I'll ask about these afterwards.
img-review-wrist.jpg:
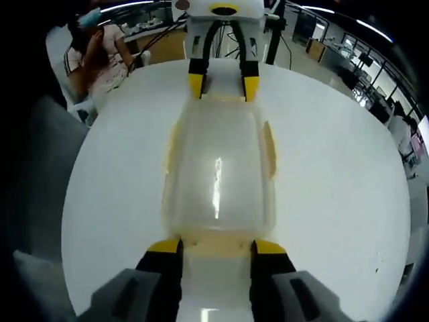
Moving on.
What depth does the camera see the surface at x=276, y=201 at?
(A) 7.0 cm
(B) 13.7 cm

(B) 13.7 cm

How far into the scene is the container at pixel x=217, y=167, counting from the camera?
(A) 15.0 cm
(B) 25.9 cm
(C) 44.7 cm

(A) 15.0 cm

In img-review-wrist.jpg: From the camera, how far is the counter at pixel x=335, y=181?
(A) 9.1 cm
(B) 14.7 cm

(B) 14.7 cm

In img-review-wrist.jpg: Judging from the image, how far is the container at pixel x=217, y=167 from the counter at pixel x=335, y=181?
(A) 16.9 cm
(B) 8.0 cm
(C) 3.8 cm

(A) 16.9 cm

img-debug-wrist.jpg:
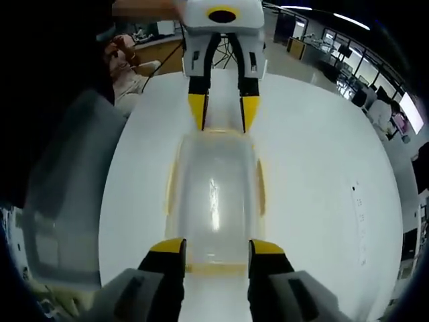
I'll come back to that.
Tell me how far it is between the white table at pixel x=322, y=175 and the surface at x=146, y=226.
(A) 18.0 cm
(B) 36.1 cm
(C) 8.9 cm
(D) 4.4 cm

(B) 36.1 cm

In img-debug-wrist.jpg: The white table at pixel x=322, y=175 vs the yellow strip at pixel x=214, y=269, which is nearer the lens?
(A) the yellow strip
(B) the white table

(A) the yellow strip

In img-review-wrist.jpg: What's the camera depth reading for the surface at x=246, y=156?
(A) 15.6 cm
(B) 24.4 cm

(A) 15.6 cm

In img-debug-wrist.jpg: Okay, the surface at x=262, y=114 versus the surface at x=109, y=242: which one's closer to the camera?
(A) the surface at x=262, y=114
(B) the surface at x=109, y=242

(B) the surface at x=109, y=242

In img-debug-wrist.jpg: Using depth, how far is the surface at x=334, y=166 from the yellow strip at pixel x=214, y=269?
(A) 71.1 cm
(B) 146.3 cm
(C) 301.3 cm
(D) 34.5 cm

(D) 34.5 cm

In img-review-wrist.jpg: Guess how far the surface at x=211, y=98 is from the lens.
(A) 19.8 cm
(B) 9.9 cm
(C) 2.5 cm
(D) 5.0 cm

(A) 19.8 cm

